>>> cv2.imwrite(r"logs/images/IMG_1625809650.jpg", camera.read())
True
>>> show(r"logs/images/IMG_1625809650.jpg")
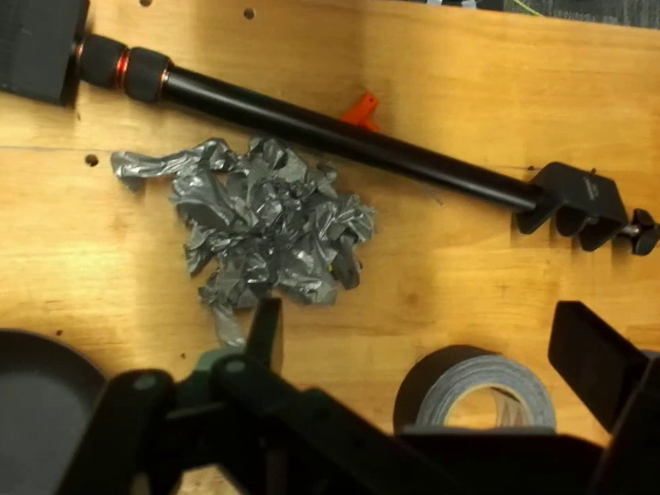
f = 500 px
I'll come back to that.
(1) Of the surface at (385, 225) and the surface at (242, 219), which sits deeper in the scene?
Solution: The more distant is the surface at (385, 225).
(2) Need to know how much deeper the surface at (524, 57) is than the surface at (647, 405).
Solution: Around 37.6 cm deeper.
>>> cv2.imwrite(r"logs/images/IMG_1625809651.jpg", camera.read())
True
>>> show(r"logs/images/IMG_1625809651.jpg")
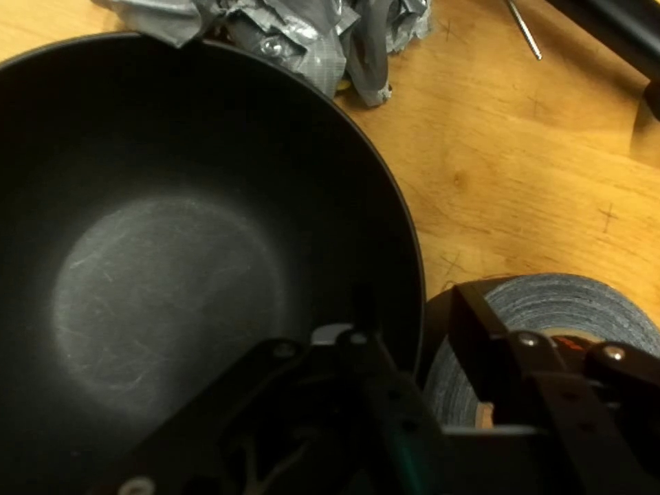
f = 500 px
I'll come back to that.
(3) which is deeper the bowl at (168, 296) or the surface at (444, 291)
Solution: the surface at (444, 291)
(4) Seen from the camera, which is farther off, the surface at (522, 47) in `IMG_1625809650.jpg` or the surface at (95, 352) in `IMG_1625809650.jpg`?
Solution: Looks like the surface at (522, 47) in `IMG_1625809650.jpg`.
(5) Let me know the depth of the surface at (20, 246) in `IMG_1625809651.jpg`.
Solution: I'd say 18.6 cm.
